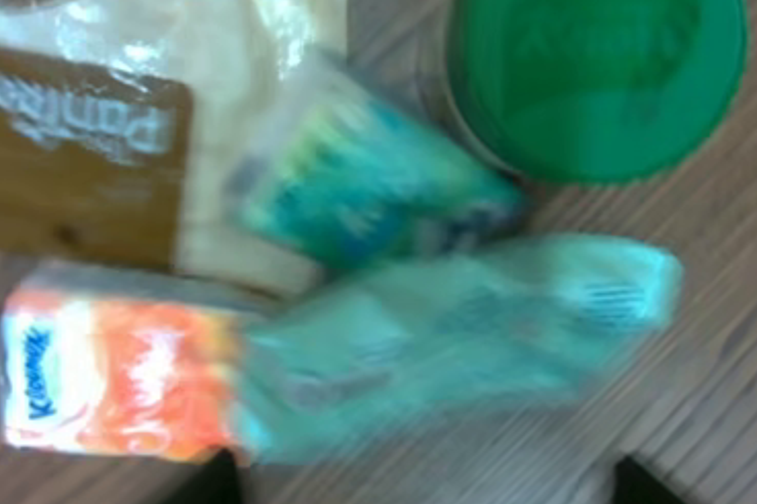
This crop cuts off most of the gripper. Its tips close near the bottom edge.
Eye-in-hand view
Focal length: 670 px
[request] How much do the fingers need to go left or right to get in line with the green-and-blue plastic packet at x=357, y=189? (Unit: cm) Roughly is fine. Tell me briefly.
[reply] About 3 cm left.
